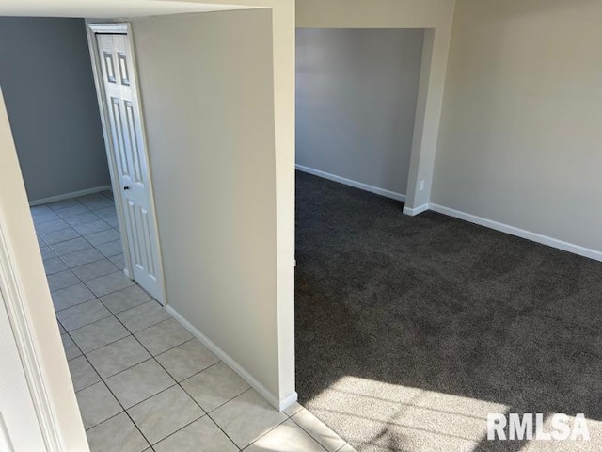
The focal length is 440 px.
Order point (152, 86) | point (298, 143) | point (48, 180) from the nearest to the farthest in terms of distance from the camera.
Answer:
point (152, 86) < point (48, 180) < point (298, 143)

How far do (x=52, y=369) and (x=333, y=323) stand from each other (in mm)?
2045

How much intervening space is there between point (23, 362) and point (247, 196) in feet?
3.85

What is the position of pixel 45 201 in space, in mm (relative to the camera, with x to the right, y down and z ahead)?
(-3243, -305, 5617)

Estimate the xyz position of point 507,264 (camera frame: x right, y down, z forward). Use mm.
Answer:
(1920, 354, 4113)

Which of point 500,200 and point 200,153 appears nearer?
point 200,153

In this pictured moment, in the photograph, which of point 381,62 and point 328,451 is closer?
point 328,451

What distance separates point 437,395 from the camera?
2619 mm

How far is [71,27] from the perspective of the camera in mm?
5344

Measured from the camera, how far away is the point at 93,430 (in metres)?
2.38

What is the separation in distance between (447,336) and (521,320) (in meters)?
0.64

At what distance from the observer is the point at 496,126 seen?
14.8 ft

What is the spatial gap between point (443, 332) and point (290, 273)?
148cm

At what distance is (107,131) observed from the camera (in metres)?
3.36

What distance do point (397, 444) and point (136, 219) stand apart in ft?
7.88

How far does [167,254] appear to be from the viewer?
3.16 metres

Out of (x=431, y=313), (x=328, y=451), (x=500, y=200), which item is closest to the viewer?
(x=328, y=451)

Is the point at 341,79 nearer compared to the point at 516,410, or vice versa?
the point at 516,410

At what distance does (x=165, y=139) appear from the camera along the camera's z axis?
2.76 meters

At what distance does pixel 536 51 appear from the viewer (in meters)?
4.07

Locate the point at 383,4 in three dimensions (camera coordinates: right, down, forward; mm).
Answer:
(696, -1874, 3742)

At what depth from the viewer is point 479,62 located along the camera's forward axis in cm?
447

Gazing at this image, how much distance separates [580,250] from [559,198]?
0.55m
